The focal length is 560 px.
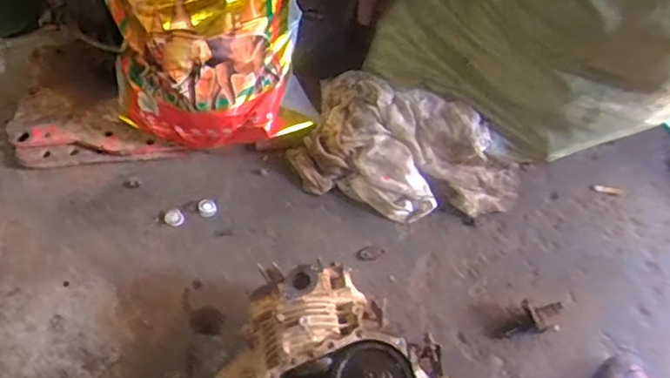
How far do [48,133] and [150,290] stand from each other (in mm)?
373

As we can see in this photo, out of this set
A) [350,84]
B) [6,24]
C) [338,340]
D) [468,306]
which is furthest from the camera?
[6,24]

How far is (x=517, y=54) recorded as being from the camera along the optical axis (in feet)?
2.75

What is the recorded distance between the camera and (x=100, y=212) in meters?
0.98

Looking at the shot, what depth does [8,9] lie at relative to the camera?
115.1cm

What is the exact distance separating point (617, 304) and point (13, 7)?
4.097 feet

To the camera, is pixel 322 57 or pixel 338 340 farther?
pixel 322 57

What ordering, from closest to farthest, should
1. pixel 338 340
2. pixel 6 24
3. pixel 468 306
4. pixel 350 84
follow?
pixel 338 340, pixel 468 306, pixel 350 84, pixel 6 24

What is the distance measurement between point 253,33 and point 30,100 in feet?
1.66

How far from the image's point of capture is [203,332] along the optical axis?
860mm

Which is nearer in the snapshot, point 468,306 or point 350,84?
point 468,306

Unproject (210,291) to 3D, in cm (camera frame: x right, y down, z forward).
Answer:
(-19.8, 16.2, 89.4)

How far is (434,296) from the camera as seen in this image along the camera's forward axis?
0.86 m

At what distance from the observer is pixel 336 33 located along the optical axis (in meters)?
1.16

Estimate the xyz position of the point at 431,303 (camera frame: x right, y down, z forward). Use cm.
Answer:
(14.7, 17.5, 86.2)

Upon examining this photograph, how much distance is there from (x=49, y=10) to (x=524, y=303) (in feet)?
3.62

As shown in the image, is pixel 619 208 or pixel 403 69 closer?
pixel 619 208

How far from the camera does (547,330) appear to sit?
0.82 meters

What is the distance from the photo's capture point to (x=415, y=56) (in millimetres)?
988

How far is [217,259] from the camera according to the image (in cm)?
92.1

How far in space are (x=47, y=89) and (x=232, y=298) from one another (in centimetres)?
57.0

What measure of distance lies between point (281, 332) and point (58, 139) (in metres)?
0.60

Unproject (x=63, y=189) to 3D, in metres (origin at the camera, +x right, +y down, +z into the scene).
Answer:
(-0.479, 0.001, 0.996)
